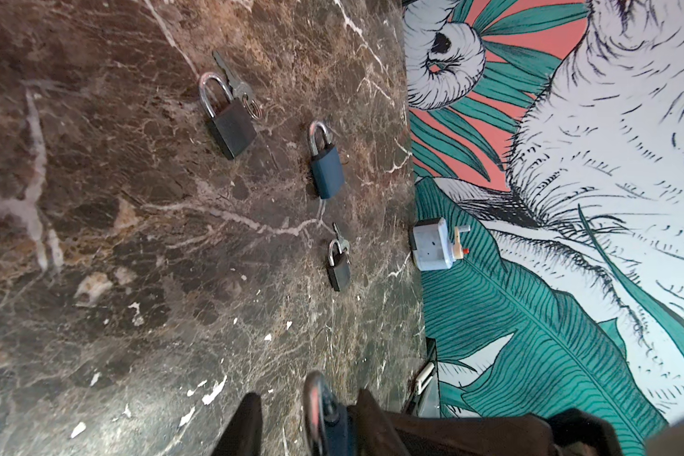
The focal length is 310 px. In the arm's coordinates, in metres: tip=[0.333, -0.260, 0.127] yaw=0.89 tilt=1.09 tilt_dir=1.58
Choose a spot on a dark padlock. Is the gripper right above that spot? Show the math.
Dark padlock: at (339, 263)
Where the gripper would land: (301, 409)
Offset right in the picture ~ 0.220 m
Offset up in the picture ~ 0.048 m
Picture right, in the arm's axes = (cos(yaw), sin(yaw)) = (cos(0.89), sin(0.89)) = (0.629, 0.777)
Picture up, in the arm's axes = (-sin(yaw), cos(yaw)) = (-0.777, 0.629)
Move = offset right * picture right + offset up * picture up = 0.220 * (0.629, 0.777) + 0.048 * (-0.777, 0.629) = (0.101, 0.201) m
Goal = tip + move = (0.333, -0.260) + (0.101, 0.201) = (0.434, -0.059) m
Distance to move = sqrt(0.101**2 + 0.201**2) = 0.225 m
Lined up (within 0.02 m)? 0.225 >= 0.02, so no
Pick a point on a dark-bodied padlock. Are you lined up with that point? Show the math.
Dark-bodied padlock: at (230, 125)
Where the gripper would land: (301, 409)
Offset right in the picture ~ 0.058 m (measured parallel to the ground, though from here the point appears left of the landing spot)
Offset up in the picture ~ 0.130 m
Picture right, in the arm's axes = (cos(yaw), sin(yaw)) = (cos(0.89), sin(0.89)) = (0.629, 0.777)
Picture up, in the arm's axes = (-sin(yaw), cos(yaw)) = (-0.777, 0.629)
Move = offset right * picture right + offset up * picture up = 0.058 * (0.629, 0.777) + 0.130 * (-0.777, 0.629) = (-0.065, 0.127) m
Goal = tip + move = (0.333, -0.260) + (-0.065, 0.127) = (0.268, -0.133) m
Distance to move = sqrt((-0.065)**2 + 0.127**2) = 0.143 m
Lined up (within 0.02 m)? 0.143 >= 0.02, so no
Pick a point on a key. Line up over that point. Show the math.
Key: at (240, 86)
Where the gripper would land: (301, 409)
Offset right in the picture ~ 0.071 m (measured parallel to the ground, though from here the point appears left of the landing spot)
Offset up in the picture ~ 0.165 m
Picture right, in the arm's axes = (cos(yaw), sin(yaw)) = (cos(0.89), sin(0.89)) = (0.629, 0.777)
Picture up, in the arm's axes = (-sin(yaw), cos(yaw)) = (-0.777, 0.629)
Move = offset right * picture right + offset up * picture up = 0.071 * (0.629, 0.777) + 0.165 * (-0.777, 0.629) = (-0.084, 0.159) m
Goal = tip + move = (0.333, -0.260) + (-0.084, 0.159) = (0.249, -0.101) m
Distance to move = sqrt((-0.084)**2 + 0.159**2) = 0.180 m
Lined up before moving (within 0.02 m)? 0.180 >= 0.02, so no
